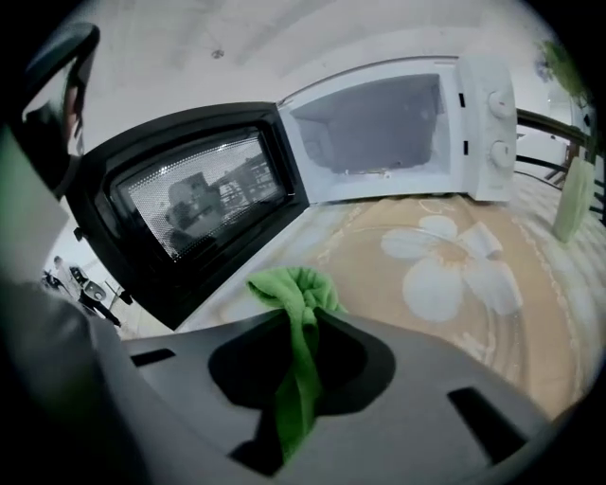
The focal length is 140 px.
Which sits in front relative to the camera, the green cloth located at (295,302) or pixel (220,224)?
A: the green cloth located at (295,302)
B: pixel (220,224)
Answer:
A
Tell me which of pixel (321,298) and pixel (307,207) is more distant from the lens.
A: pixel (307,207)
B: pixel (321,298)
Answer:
A
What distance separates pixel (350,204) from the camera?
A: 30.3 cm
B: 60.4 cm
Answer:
A
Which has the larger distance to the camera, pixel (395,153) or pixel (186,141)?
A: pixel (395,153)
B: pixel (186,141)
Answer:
A
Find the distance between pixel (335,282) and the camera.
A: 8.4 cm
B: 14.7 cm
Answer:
B
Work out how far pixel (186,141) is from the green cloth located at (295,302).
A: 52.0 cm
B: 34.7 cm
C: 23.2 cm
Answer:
C
